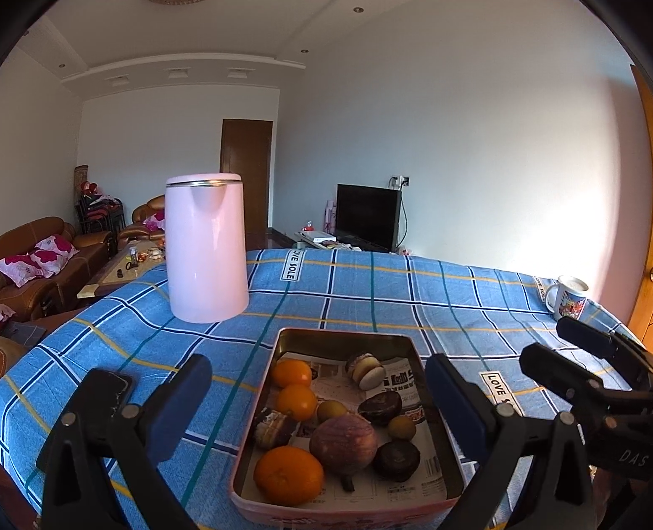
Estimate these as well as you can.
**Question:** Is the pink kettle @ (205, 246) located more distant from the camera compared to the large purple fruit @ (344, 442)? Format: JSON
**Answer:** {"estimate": true}

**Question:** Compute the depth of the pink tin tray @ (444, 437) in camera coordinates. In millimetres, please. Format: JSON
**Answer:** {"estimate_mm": 151}

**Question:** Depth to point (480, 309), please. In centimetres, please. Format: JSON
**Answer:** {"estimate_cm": 44.4}

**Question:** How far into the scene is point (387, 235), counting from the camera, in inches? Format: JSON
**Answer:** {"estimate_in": 69.4}

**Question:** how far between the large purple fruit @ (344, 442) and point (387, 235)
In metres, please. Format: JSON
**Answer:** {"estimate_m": 1.706}

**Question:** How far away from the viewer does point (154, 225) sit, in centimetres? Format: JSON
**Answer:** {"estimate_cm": 275.0}

